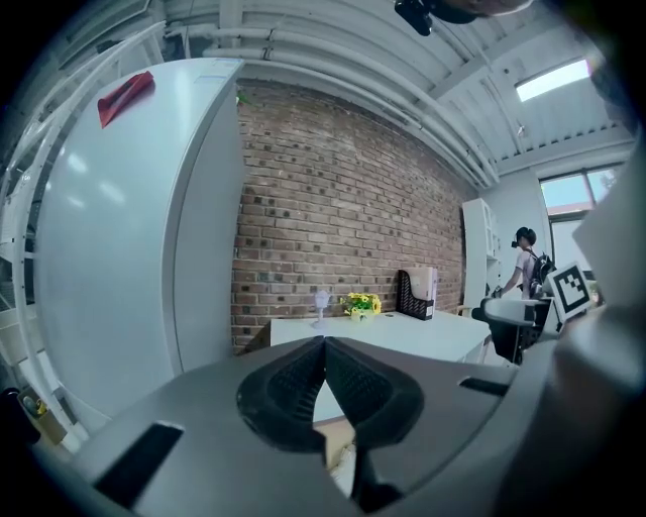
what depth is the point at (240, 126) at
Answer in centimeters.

76.0 centimeters

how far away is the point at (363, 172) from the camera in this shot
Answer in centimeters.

105.3 centimeters

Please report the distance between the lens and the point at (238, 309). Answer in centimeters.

73.4 centimeters

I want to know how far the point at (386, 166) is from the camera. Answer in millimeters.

1146 millimeters

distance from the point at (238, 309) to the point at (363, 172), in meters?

1.247 meters

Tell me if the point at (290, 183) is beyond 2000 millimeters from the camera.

nope

